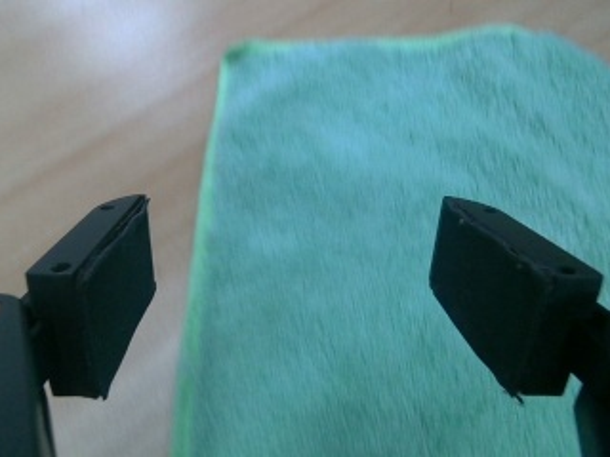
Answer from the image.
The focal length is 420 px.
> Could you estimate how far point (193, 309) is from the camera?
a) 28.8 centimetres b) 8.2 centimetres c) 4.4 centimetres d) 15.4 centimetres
d
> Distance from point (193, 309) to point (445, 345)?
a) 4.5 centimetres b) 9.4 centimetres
b
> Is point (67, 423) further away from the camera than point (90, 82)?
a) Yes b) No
b
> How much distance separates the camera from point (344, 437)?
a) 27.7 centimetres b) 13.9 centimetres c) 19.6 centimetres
b
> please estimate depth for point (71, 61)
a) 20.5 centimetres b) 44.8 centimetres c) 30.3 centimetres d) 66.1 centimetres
a
